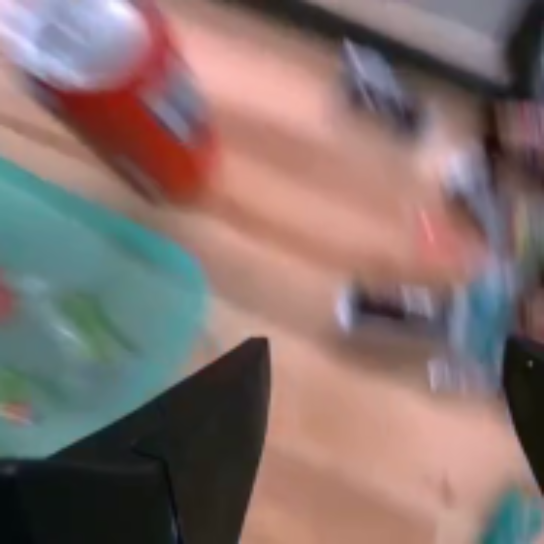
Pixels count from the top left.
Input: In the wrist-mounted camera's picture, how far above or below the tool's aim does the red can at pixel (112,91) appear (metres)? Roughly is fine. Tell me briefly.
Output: Go 0.05 m up.
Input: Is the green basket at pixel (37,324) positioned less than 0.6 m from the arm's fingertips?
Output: yes
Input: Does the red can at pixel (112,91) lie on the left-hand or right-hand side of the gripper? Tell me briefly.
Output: That's left.
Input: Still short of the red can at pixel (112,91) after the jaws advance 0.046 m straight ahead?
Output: yes
